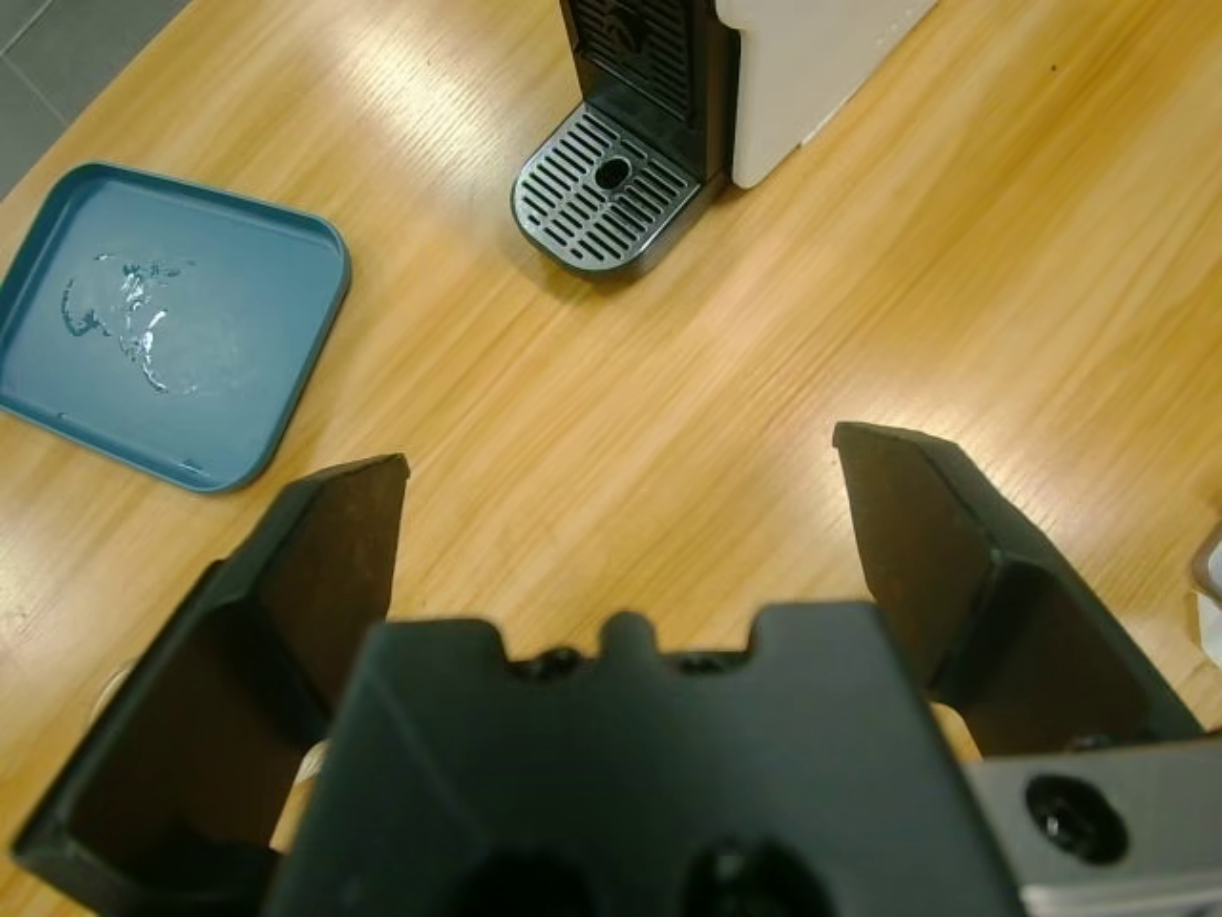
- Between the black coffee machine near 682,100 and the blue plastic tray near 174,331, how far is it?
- 32 centimetres
